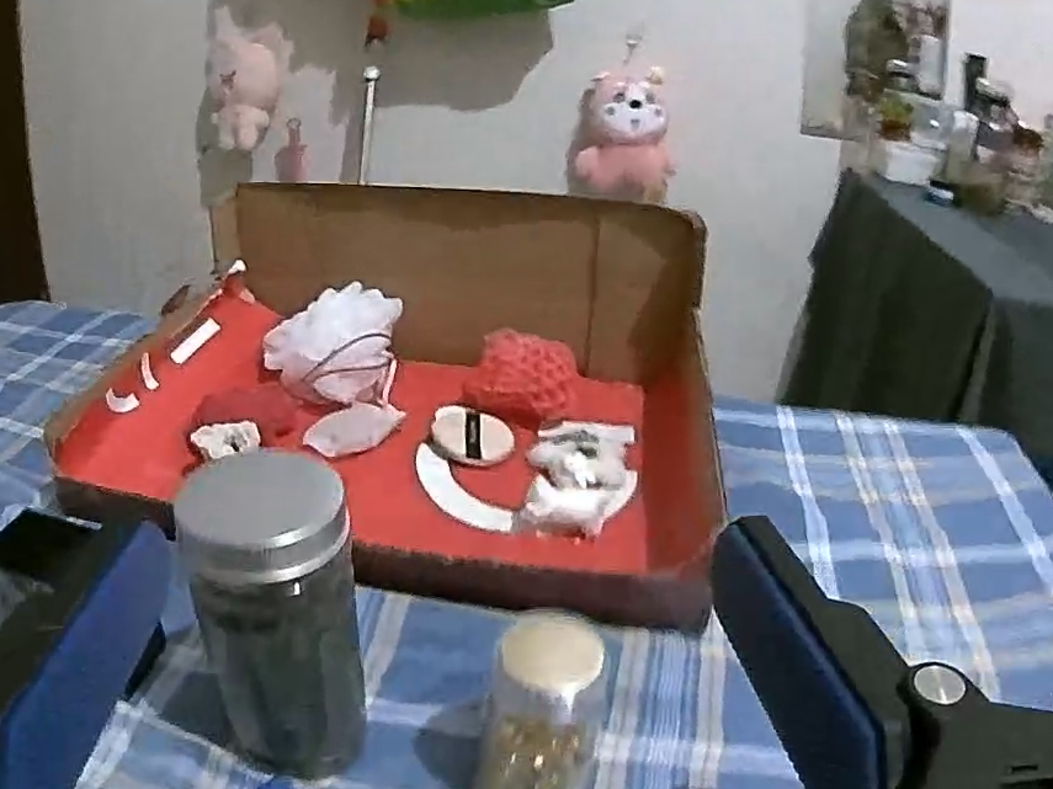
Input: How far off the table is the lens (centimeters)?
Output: 27.0 centimetres
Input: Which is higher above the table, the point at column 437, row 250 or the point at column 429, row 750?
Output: the point at column 437, row 250
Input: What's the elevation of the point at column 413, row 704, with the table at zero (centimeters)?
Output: 0.0 centimetres
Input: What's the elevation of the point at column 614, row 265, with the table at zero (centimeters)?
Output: 9.1 centimetres
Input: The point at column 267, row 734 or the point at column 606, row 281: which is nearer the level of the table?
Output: the point at column 267, row 734
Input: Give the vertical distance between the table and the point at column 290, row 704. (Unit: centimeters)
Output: 5.0 centimetres
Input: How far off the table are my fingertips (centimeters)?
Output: 18.5 centimetres
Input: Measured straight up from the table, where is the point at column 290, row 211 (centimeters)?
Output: 11.5 centimetres
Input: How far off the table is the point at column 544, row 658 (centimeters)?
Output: 7.6 centimetres
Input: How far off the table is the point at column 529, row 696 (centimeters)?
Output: 7.2 centimetres
